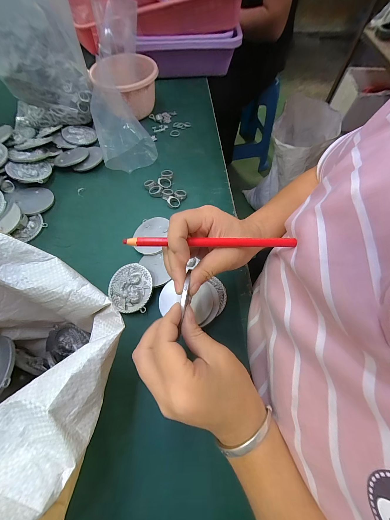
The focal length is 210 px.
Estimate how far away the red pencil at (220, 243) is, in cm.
20.7
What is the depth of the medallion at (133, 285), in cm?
32.4
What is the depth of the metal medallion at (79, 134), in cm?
49.7
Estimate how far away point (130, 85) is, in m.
0.469
